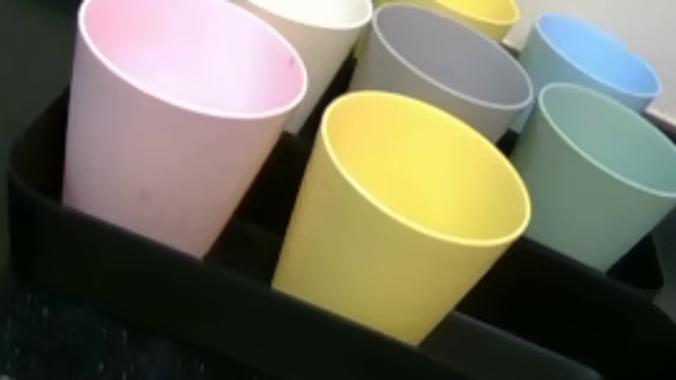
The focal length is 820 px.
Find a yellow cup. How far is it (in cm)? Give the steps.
Pixel: (380, 225)
Edge pixels: (306, 179), (497, 255)
Size in pixels = sqrt((497 - 306)^2 + (255 - 179)^2) = 206 px
Real size ≈ 6.9 cm
Distance = focal length * real size / size in pixels = 820 * 6.9 / 206 = 27.5 cm
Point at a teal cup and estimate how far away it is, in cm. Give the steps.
Pixel: (604, 172)
Edge pixels: (519, 142), (665, 215)
Size in pixels = sqrt((665 - 519)^2 + (215 - 142)^2) = 163 px
Real size ≈ 7.4 cm
Distance = focal length * real size / size in pixels = 820 * 7.4 / 163 = 37.2 cm
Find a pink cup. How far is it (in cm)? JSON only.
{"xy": [187, 69], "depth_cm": 32.9}
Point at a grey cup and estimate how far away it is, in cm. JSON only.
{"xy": [425, 36], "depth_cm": 41.8}
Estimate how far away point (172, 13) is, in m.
0.32
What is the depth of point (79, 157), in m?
0.29
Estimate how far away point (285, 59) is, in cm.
32.0
